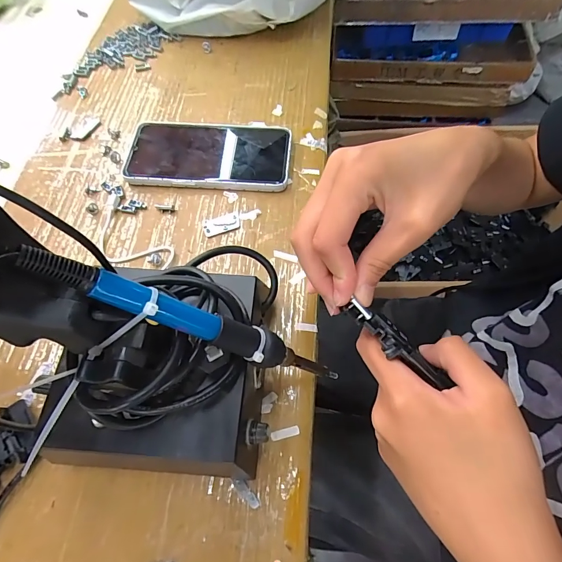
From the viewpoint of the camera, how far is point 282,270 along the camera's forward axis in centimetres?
31.4

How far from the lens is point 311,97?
409mm

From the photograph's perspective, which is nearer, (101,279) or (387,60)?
(101,279)

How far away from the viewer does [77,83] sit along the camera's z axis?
430 mm

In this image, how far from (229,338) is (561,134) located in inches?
12.00

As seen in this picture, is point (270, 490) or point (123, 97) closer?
point (270, 490)

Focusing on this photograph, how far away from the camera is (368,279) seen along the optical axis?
195mm

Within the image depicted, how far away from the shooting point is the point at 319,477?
390 mm

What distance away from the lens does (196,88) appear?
417 mm

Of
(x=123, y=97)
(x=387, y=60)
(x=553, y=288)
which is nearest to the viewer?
(x=553, y=288)

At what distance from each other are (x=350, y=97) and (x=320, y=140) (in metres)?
0.62

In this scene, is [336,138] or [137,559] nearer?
[137,559]

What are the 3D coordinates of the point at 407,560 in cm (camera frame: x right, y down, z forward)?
(13.4, 29.5, 37.6)

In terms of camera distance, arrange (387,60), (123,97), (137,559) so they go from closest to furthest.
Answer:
(137,559) < (123,97) < (387,60)

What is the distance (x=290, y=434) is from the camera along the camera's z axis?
257mm

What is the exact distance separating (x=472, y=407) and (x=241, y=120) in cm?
35.6

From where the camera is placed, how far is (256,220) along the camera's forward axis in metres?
0.34

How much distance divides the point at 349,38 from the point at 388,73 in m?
0.12

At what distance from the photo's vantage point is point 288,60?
17.12 inches

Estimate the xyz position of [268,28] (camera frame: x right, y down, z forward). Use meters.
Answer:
(-0.015, -0.319, 0.442)

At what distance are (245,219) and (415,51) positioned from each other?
31.58 inches

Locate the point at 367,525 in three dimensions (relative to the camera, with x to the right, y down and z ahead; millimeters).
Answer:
(92, 258, 376)

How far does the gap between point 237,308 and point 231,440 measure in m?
0.08
